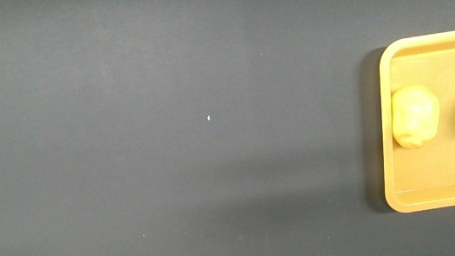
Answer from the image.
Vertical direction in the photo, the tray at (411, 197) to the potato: up.
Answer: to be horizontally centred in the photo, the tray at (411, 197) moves left.
